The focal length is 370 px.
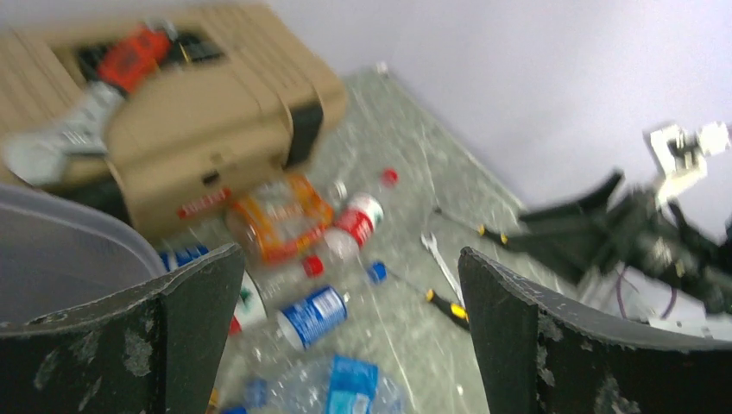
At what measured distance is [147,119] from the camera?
15.05 inches

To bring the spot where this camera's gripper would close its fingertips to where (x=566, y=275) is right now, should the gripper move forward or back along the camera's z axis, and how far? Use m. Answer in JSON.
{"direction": "forward", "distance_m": 0.201}

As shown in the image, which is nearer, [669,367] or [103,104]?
[669,367]

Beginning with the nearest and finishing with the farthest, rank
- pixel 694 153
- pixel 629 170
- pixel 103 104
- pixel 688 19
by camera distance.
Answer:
pixel 694 153
pixel 103 104
pixel 688 19
pixel 629 170

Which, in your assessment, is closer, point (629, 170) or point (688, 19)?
point (688, 19)

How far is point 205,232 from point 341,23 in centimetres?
49.3

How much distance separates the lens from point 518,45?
0.743 m

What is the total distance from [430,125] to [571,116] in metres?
0.299

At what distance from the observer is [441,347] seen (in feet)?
1.908

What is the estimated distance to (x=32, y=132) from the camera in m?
0.315

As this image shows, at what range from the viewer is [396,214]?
70.4cm

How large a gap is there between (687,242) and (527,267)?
0.411m

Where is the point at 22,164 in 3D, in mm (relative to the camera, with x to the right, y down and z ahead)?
(-277, -37, 299)

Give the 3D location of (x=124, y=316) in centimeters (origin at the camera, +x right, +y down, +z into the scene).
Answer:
(-5.1, 2.2, 7.8)

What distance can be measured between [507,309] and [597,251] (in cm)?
29.1

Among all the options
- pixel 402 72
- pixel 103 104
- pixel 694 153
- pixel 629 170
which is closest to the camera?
pixel 694 153

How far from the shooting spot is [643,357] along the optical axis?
5.1cm

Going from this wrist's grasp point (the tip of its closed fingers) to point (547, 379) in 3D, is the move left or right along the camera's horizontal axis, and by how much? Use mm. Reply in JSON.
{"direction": "right", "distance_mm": 44}

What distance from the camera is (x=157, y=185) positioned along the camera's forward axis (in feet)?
1.257

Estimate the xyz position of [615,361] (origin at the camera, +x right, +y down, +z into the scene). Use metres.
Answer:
(0.038, 0.023, 0.056)

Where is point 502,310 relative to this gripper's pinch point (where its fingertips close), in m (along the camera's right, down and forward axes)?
(0.044, 0.010, -0.047)

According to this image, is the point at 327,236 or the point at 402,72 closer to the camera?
the point at 327,236

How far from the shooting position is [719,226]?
643 mm

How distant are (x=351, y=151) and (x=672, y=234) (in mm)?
541

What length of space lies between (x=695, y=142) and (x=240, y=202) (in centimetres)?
51.9

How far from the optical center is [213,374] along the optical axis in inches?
4.76

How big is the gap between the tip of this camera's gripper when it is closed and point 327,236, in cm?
42.3
